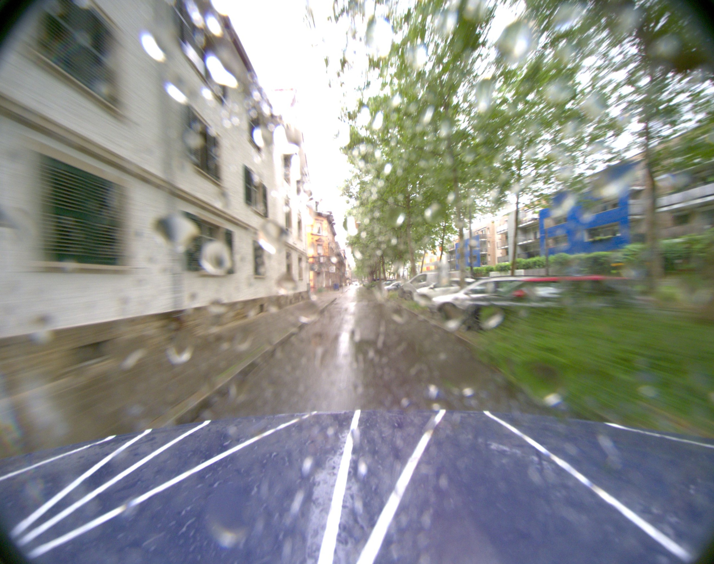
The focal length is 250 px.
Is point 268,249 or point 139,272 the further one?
point 268,249

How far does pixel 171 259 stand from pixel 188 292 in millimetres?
1136

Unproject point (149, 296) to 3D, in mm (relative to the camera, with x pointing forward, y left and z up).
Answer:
(5404, 4490, -259)

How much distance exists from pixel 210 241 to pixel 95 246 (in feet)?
13.2

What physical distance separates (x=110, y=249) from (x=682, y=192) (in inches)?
1356

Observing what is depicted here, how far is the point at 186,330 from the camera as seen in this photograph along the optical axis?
6.36 m

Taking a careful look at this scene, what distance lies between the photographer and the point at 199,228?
7.42 metres

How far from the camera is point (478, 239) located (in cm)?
5335

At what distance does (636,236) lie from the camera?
77.9ft

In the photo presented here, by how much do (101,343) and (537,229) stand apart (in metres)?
51.2

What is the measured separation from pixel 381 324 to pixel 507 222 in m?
43.9

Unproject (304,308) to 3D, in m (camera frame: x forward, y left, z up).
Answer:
(14.91, 3.23, -1.39)

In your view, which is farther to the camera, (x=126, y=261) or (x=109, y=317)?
(x=126, y=261)

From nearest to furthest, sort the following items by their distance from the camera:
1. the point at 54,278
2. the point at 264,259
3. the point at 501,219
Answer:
the point at 54,278
the point at 264,259
the point at 501,219

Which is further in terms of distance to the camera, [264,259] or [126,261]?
[264,259]

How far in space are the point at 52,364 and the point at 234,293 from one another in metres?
5.58

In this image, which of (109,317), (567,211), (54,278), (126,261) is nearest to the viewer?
(54,278)

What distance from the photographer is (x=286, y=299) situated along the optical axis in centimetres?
1425

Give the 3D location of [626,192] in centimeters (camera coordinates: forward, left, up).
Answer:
(2386, -2552, 877)

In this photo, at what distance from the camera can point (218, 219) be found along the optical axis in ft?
26.7

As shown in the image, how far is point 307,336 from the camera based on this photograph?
7974 millimetres

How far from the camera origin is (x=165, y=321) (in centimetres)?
569

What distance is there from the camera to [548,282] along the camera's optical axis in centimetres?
470
